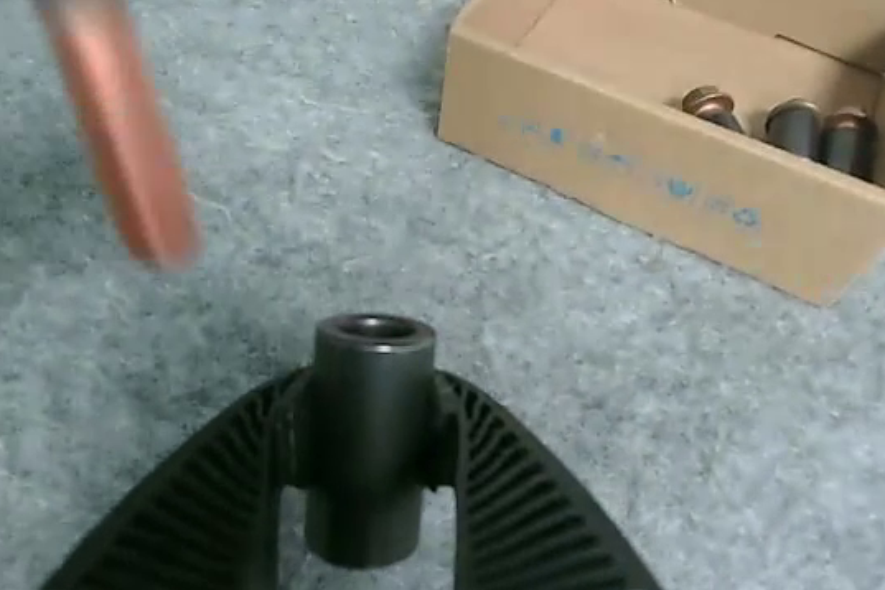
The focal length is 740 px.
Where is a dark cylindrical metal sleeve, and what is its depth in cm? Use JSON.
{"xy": [371, 391], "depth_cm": 11.2}
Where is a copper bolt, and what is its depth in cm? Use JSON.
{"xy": [101, 25], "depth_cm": 7.4}
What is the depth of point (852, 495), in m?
0.207
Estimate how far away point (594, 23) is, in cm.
34.1
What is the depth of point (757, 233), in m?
0.241
